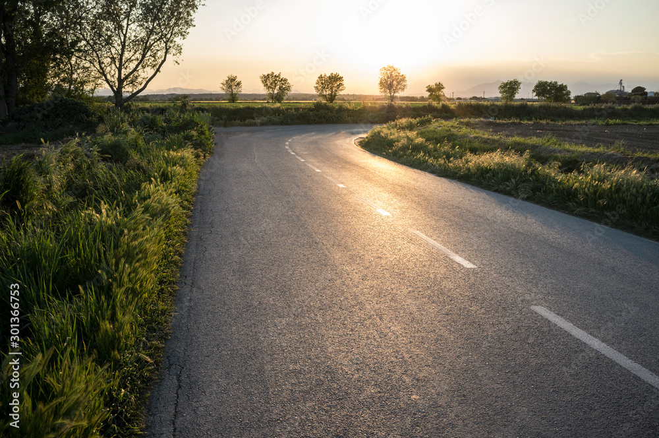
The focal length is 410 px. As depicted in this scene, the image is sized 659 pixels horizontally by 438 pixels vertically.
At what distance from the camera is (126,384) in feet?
9.98

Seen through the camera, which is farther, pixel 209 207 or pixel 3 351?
pixel 209 207

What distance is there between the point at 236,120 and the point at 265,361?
4533 centimetres

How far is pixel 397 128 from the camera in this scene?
3139 centimetres

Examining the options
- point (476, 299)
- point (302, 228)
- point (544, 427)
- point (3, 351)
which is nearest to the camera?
point (544, 427)

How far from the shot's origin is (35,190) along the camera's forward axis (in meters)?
6.68

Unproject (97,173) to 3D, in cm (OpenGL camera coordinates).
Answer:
(-498, 98, -884)

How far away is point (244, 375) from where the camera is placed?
10.5 feet

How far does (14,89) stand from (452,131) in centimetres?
2629

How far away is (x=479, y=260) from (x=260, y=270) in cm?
300

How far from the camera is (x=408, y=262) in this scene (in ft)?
18.5

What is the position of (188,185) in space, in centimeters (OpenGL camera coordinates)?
(-354, 83, -1030)

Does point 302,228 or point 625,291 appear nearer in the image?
point 625,291

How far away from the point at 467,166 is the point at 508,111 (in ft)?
176

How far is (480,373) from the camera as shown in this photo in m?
3.21

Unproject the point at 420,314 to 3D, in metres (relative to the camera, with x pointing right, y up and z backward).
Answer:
(0.93, -0.97, -4.18)

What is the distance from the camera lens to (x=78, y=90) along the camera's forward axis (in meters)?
31.1

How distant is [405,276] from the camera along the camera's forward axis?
5.16 meters

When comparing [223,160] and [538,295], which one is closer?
[538,295]

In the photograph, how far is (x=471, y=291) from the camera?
4.69 metres

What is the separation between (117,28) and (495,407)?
125 feet

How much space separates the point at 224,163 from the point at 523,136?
20074 mm

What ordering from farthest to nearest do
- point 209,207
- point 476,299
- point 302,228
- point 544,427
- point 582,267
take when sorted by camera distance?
point 209,207, point 302,228, point 582,267, point 476,299, point 544,427
